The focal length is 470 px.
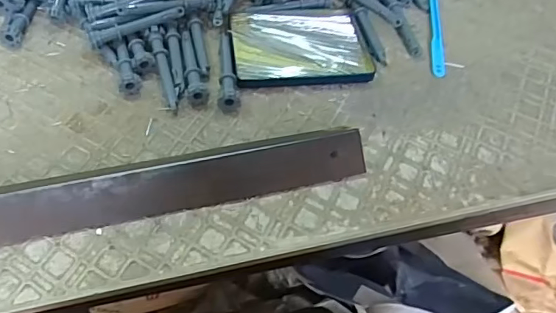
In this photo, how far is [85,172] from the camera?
35.5 centimetres

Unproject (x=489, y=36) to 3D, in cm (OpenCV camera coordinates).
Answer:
(20.9, -12.3, 50.1)

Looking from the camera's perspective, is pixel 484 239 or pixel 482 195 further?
pixel 484 239

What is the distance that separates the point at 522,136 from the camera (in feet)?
1.407

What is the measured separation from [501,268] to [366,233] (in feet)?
2.188

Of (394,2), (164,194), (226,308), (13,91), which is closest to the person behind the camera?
(164,194)

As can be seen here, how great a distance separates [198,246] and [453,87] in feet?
0.903

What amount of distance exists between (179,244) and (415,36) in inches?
12.24

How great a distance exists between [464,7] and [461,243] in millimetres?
484

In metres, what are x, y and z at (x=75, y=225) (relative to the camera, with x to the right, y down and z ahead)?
(-0.146, 0.050, 0.327)

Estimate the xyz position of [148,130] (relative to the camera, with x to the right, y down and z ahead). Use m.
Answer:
(-0.109, -0.022, 0.383)

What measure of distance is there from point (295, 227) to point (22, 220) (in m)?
0.194

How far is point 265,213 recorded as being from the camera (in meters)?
0.357

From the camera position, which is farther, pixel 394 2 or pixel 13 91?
pixel 394 2

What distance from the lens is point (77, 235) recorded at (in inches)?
12.82

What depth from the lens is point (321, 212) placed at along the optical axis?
36.4cm

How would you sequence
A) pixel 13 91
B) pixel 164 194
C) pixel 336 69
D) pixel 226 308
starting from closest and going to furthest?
pixel 164 194, pixel 13 91, pixel 336 69, pixel 226 308

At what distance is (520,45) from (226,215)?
13.62 inches

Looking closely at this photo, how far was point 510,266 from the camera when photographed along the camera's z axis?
36.31 inches

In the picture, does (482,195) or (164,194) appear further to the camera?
(482,195)

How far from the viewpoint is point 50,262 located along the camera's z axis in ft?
1.024

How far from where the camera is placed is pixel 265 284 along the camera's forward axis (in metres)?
1.026

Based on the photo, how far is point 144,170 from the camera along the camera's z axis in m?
0.334
